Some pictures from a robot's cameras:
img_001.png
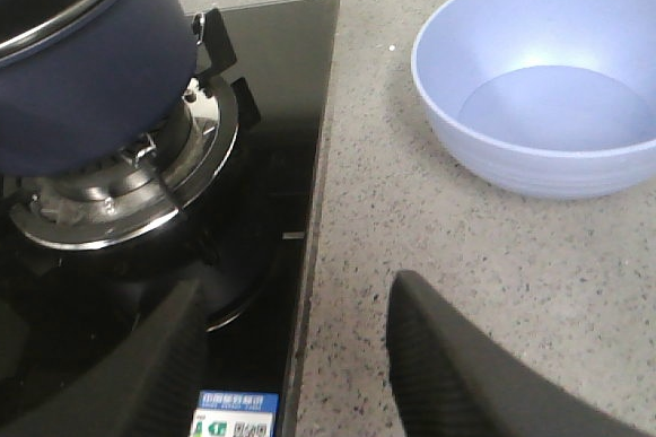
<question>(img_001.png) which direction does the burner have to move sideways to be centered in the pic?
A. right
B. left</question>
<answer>A.</answer>
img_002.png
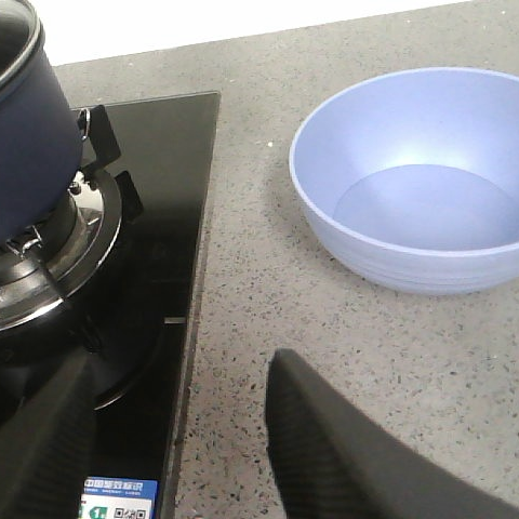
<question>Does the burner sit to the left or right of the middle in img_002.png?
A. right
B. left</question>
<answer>B.</answer>
